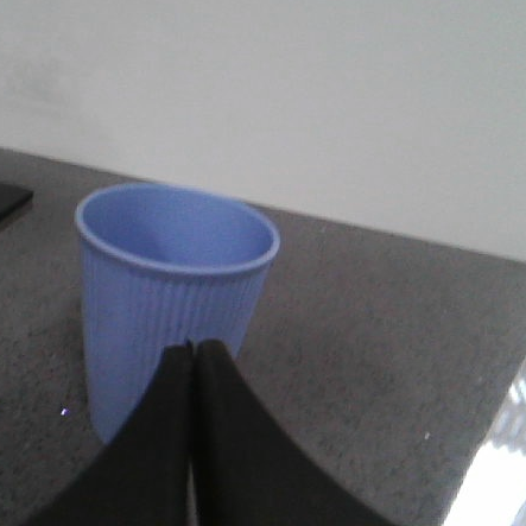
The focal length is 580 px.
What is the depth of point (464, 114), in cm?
50.7
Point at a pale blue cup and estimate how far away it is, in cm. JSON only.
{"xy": [147, 235], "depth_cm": 26.1}
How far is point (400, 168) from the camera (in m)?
0.53
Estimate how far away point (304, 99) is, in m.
0.52
